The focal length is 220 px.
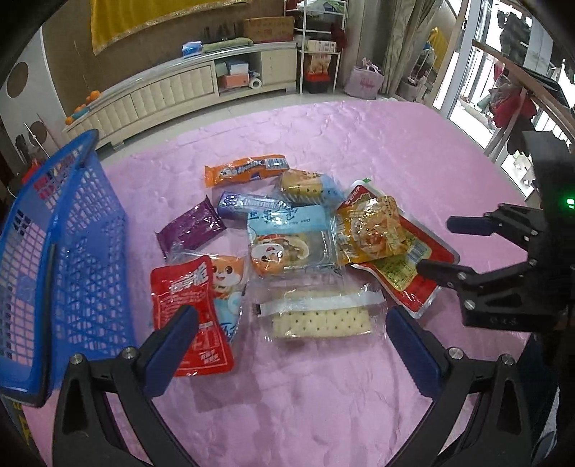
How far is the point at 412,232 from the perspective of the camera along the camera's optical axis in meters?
0.197

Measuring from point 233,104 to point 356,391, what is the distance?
1.620 metres

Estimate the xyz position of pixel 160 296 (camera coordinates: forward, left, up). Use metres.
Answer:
(0.149, 0.102, -0.044)

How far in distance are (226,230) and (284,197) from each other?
7.3cm

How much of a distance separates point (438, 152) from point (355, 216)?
0.303m

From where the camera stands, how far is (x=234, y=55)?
1.005 metres

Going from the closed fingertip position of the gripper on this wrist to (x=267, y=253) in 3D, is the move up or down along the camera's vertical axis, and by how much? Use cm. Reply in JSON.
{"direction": "up", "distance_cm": 2.5}

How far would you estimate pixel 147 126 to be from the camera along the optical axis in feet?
3.584

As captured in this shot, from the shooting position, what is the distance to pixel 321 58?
46.12 inches

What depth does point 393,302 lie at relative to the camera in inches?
7.71

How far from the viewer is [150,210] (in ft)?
0.823

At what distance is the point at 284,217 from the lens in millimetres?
202

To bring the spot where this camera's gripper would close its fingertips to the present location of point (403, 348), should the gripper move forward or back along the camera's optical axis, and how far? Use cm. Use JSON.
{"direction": "back", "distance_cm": 4.8}

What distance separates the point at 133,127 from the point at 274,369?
1.587 m

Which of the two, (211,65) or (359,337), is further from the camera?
(211,65)

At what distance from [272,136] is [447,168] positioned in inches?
12.71

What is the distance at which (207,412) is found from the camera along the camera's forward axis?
0.136 meters

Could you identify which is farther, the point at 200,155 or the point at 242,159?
the point at 200,155

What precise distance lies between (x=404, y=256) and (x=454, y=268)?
0.220 ft

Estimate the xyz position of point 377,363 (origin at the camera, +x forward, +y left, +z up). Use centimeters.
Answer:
(16.5, -7.8, -11.0)

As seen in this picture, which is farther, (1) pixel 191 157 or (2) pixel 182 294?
(1) pixel 191 157

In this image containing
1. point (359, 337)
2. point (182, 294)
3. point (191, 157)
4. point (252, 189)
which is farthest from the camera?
point (191, 157)

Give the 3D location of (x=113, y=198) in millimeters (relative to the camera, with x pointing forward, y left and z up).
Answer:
(201, 215, 51)

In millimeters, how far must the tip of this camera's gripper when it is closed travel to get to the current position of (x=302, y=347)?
72

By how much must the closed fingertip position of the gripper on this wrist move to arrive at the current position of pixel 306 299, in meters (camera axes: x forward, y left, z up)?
(0.052, -0.014, -0.015)

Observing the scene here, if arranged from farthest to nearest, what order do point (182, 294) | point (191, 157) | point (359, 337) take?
point (191, 157) → point (359, 337) → point (182, 294)

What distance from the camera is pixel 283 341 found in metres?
0.176
